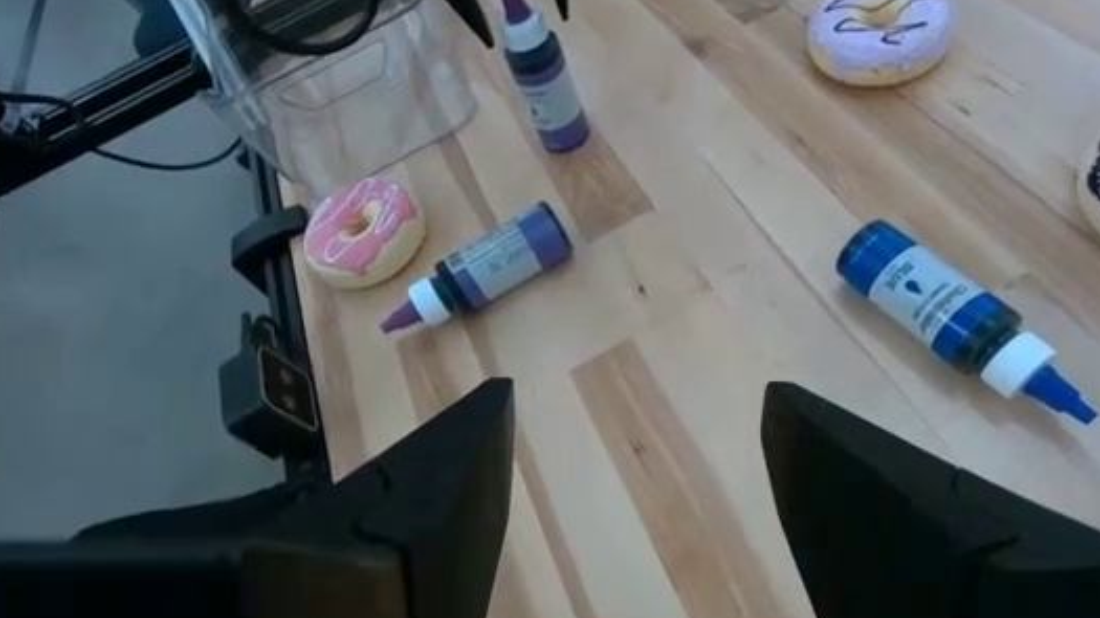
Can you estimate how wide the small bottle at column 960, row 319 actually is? about 1.3 in
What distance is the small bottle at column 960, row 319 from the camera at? about 11.3 in
